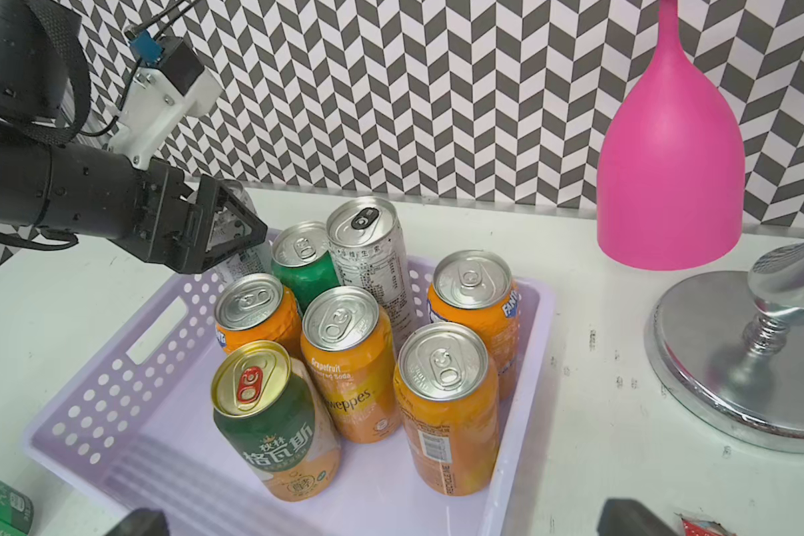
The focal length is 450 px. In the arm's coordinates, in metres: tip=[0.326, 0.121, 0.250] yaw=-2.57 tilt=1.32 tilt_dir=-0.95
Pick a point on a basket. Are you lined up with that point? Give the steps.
Basket: pixel (110, 399)
Where the gripper would land if lowered straight down: below the picture
Offset right in the picture ≈ -0.261 m
Offset up in the picture ≈ 0.184 m
Picture right, in the arm's axes = (cos(yaw), sin(yaw)) = (cos(-2.57), sin(-2.57)) = (-0.841, -0.541)
Picture up, in the arm's axes = (-sin(yaw), cos(yaw)) = (0.541, -0.841)
Move = offset right × picture right + offset up × picture up = -0.261 × (-0.841, -0.541) + 0.184 × (0.541, -0.841) = (0.319, -0.014) m
Target = tip + move = (0.326, 0.121) + (0.319, -0.014) = (0.645, 0.107) m
Length of the move = √(0.319² + (-0.014)²) = 0.319 m
Lined up (within 0.02 m)? 0.319 ≥ 0.02, so no
